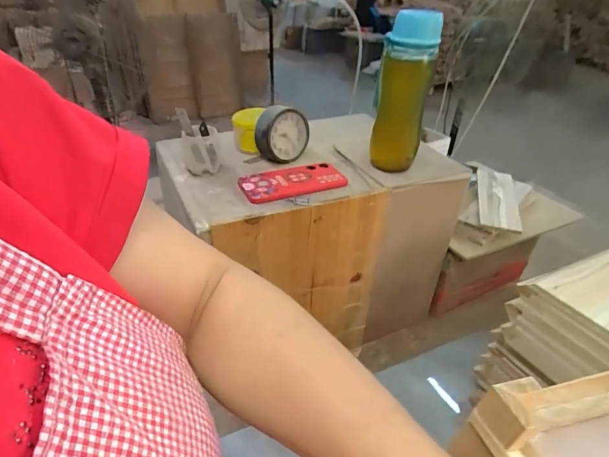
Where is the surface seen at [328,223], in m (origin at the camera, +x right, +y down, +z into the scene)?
(0.035, -0.008, 0.586)

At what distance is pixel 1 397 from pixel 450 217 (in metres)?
0.701

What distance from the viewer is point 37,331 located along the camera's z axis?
14.8 cm

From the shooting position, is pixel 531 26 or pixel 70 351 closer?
pixel 70 351

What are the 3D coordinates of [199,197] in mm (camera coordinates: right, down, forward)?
(-156, -46, 573)

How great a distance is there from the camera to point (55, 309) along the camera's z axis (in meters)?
0.159

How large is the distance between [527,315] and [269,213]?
1.277 feet

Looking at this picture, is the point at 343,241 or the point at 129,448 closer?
the point at 129,448

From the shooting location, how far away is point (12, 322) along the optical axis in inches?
5.61

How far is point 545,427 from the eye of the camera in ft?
0.797

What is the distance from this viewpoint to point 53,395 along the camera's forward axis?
0.137 meters

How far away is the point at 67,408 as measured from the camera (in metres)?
0.140

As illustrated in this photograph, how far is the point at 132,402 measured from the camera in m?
0.166

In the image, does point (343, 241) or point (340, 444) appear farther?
point (343, 241)

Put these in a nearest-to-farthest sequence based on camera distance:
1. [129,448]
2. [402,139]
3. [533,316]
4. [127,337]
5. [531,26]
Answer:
[129,448], [127,337], [533,316], [402,139], [531,26]

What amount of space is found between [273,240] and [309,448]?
359 millimetres

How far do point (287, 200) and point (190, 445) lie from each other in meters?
0.420

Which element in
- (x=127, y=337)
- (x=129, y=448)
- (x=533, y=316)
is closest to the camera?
(x=129, y=448)

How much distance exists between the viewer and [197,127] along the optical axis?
63.5cm

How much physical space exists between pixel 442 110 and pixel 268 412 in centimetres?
227.0

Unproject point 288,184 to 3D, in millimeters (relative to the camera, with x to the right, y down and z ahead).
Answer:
(-26, -69, 611)

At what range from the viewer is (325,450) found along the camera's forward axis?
20.3cm

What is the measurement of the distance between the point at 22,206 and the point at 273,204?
1.347ft
